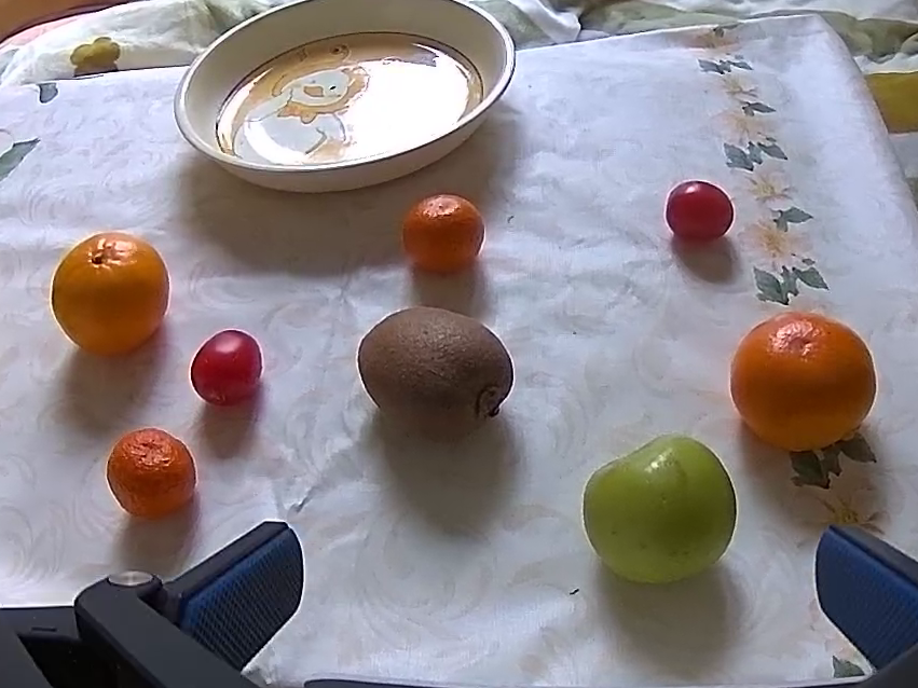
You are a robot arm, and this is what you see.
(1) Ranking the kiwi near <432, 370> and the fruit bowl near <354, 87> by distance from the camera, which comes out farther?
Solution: the fruit bowl
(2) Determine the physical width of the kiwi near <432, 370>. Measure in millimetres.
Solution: 58 mm
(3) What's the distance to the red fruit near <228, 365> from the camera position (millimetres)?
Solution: 308 mm
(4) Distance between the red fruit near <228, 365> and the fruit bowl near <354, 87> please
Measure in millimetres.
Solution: 217 mm
